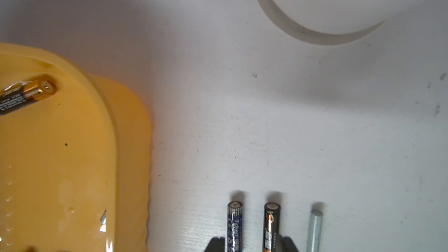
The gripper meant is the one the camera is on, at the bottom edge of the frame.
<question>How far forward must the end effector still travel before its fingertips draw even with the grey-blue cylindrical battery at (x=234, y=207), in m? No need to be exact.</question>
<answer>About 0.07m.</answer>
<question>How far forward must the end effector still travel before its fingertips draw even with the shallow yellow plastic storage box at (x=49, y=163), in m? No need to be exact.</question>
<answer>About 0.09m.</answer>
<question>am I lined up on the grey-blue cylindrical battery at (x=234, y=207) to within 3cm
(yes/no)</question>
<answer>No.</answer>
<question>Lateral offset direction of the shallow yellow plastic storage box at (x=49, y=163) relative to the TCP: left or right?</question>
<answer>The shallow yellow plastic storage box at (x=49, y=163)? left.</answer>
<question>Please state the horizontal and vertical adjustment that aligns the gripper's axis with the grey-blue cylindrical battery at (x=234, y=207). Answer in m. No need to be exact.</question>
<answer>You'd move 0.01m left and 0.04m down.</answer>
